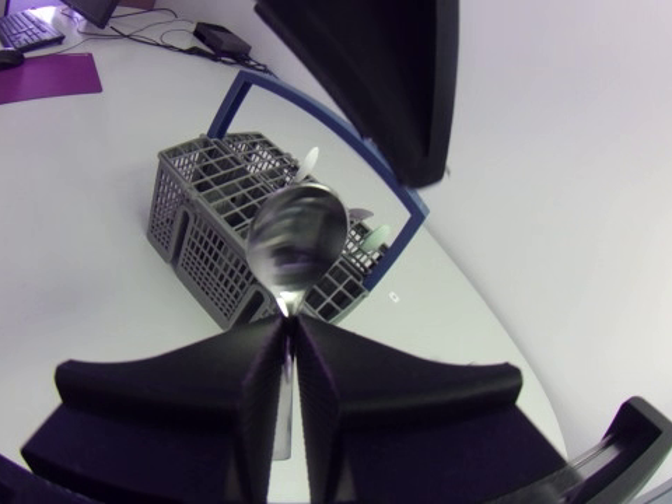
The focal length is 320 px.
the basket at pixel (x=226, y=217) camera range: 9.7 inches
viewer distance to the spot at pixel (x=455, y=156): 25.0 inches
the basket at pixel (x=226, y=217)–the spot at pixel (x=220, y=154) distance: 3.3 inches
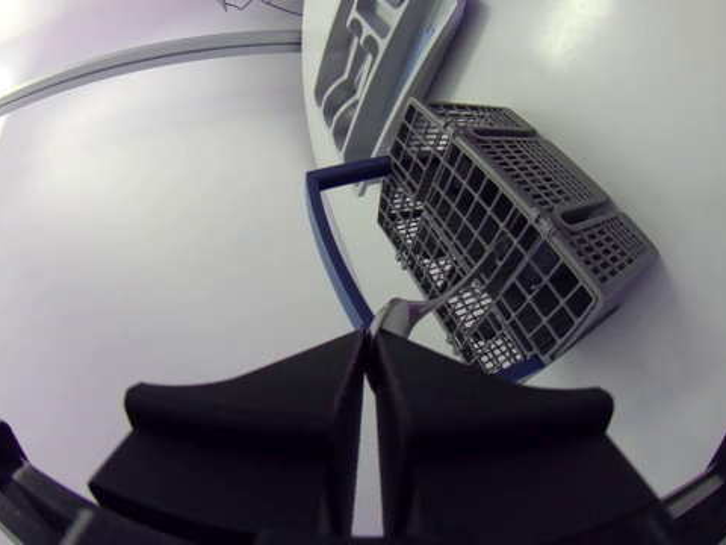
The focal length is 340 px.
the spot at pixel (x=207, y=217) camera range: 30.9 inches
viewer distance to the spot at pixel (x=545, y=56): 9.3 inches
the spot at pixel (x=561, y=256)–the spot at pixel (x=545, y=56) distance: 8.1 inches
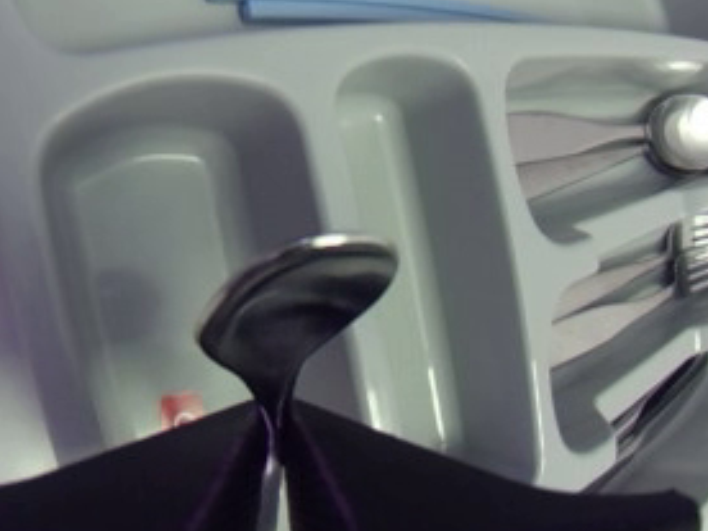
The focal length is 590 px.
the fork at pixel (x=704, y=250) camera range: 10.8 inches
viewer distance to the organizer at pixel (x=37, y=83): 3.9 inches
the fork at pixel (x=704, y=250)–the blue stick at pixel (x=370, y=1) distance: 8.7 inches
